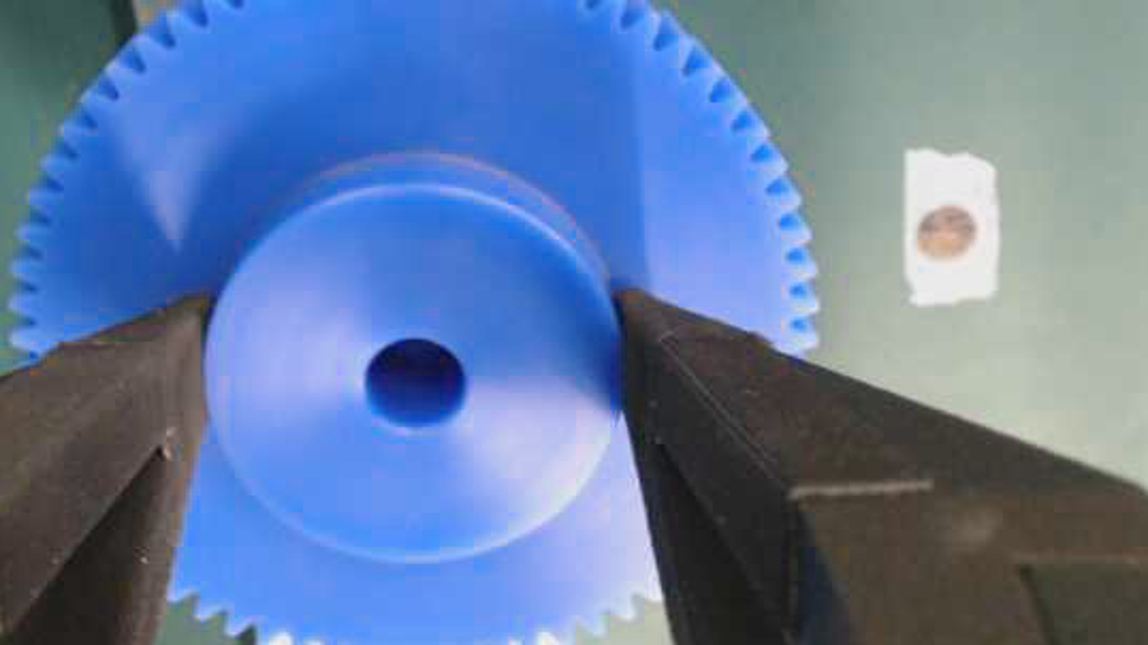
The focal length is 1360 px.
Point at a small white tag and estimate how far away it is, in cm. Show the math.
Position in the image: (950, 189)
Opposite edges: (952, 154), (952, 302)
Size in pixels = 302 − 154 = 148 px
Physical size ≈ 3.1 cm
Depth = focal length × physical size / size in pixels = 1360 × 3.1 / 148 = 28.5 cm
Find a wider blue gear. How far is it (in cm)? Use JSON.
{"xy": [415, 154], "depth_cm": 16.1}
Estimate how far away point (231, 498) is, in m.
0.168
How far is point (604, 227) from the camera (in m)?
0.164
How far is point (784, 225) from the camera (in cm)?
16.6
